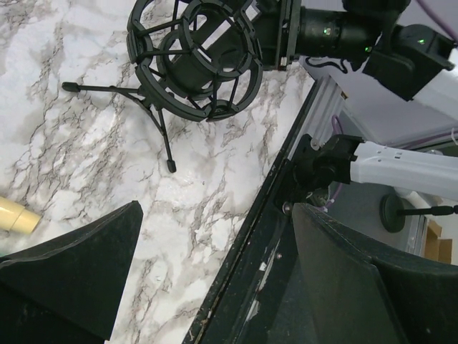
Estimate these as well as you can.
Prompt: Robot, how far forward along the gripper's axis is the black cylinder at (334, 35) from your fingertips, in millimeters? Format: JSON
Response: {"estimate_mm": 264}

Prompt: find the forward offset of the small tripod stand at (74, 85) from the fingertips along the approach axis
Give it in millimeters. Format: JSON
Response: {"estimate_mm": 269}

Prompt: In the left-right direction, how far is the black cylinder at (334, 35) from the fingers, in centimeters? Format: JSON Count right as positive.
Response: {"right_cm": 13.2}

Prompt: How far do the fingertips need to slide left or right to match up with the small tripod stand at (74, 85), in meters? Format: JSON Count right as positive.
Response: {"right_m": -0.216}

